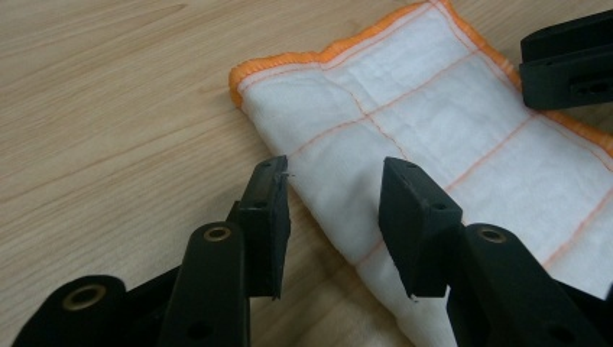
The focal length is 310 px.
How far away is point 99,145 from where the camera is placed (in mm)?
127

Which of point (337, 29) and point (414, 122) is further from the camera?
point (337, 29)

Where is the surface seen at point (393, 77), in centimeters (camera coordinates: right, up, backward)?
(4.2, 4.6, -14.9)

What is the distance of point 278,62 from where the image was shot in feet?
0.43

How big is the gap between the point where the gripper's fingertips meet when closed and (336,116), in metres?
0.03

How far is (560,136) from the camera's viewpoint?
146mm

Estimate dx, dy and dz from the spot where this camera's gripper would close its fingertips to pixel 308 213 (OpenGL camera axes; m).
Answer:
(-0.009, -0.008, -0.010)

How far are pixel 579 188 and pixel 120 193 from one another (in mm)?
187

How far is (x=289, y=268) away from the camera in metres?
0.11

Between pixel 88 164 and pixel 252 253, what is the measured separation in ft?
0.30

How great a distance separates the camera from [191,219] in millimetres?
118

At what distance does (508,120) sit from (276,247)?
5.14 inches

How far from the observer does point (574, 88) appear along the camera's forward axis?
5.34 inches

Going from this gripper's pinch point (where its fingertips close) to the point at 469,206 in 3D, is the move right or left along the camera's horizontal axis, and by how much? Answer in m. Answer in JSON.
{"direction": "right", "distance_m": 0.052}

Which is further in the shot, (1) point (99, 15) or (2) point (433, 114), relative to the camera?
(1) point (99, 15)

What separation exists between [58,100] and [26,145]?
24 mm

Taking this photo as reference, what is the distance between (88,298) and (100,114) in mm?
106

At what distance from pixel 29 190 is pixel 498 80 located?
0.21 m

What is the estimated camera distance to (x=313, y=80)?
0.13 m

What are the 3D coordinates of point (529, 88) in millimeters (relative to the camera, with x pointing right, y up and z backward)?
(106, 40, -147)

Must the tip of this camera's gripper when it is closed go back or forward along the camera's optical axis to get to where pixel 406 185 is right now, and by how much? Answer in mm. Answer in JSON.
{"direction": "back", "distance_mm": 34}

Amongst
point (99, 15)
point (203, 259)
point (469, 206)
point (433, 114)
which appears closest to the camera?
point (203, 259)

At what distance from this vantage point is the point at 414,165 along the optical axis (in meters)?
0.09

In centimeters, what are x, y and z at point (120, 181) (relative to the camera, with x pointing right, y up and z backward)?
(-7.2, -0.3, -12.1)

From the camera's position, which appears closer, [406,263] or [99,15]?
[406,263]

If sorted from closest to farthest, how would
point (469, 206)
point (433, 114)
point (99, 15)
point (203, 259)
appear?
point (203, 259)
point (469, 206)
point (433, 114)
point (99, 15)

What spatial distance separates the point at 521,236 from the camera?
0.12 meters
